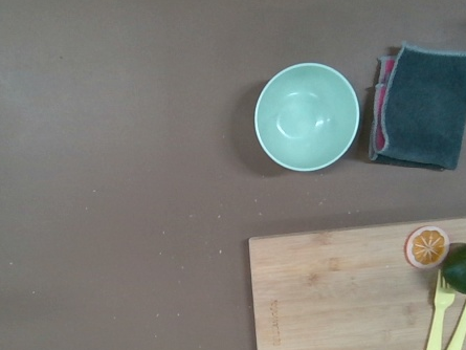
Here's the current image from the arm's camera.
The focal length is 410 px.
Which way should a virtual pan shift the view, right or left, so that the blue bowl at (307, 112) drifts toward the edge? Left
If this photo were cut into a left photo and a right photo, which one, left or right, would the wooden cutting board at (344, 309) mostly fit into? Right
